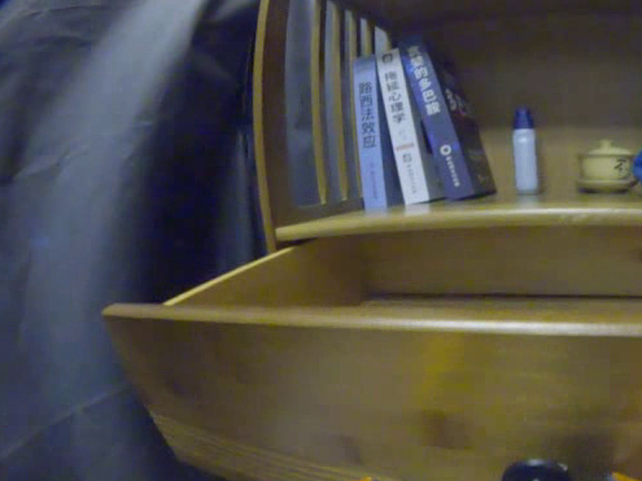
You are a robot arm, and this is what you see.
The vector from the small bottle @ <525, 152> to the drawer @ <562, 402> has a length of 19.2 in.
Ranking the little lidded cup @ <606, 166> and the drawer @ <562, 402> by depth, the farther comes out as the little lidded cup.
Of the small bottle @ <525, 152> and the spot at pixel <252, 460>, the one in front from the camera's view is the spot at pixel <252, 460>.
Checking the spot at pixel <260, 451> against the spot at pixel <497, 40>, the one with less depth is the spot at pixel <260, 451>.
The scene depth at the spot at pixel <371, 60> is 21.3 in.
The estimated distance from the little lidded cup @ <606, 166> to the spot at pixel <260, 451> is 20.1 in.
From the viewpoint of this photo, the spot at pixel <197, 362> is 7.9 in away.
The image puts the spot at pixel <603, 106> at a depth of 20.3 in.
